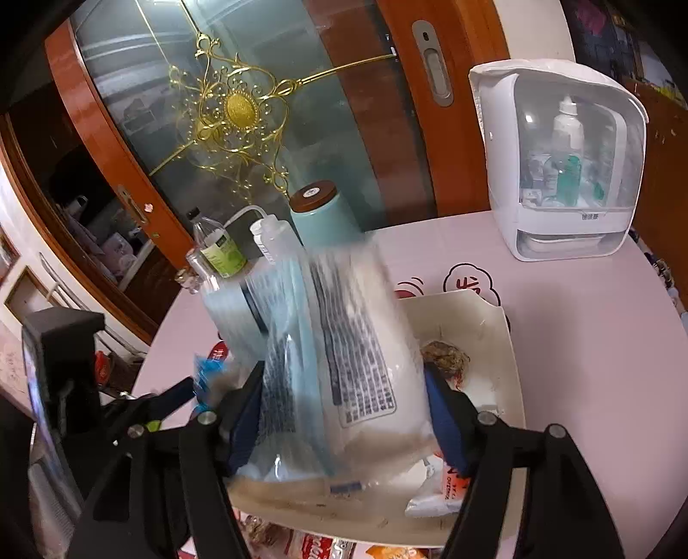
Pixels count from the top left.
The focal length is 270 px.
- which nearer the spot at [457, 142] or the spot at [142, 336]: spot at [457, 142]
- depth difference (the spot at [195, 201] farther than the spot at [304, 221]) (centimeters): 11.3
- the spot at [304, 221] → the spot at [457, 142] length (centimeters): 31.4
